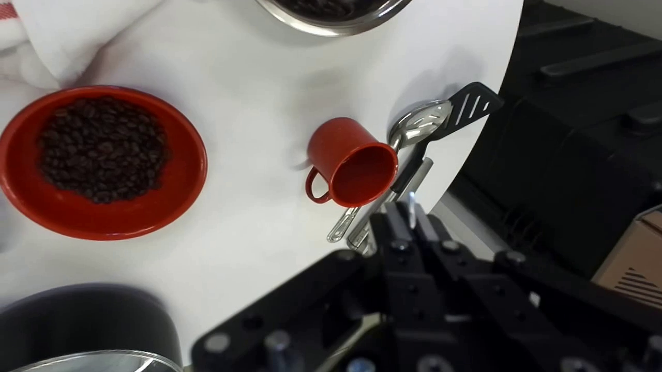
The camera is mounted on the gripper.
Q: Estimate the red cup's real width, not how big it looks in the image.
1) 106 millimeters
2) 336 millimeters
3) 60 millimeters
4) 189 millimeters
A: 1
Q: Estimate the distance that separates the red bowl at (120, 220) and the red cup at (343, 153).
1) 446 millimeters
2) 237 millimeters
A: 2
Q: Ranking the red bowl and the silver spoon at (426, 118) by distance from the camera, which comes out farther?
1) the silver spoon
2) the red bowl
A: 1
